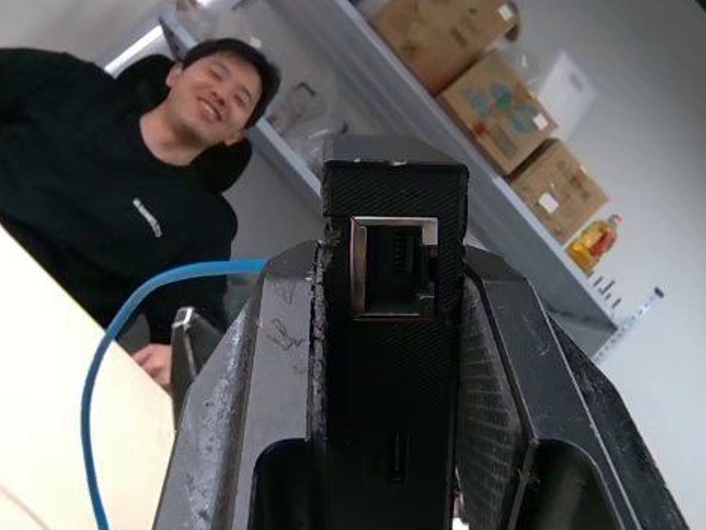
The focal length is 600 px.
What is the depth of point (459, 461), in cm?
8.7
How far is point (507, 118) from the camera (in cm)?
143.4
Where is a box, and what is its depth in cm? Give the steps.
Position in the image: (492, 103)
Endpoints: (466, 73), (533, 151)
Apparent size = √((533 - 466)² + (151 - 73)²) = 103 px
Real size ≈ 25.0 cm
Depth = focal length · real size / apparent size = 600 · 25.0 / 103 = 145.6 cm
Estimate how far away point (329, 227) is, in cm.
8.7
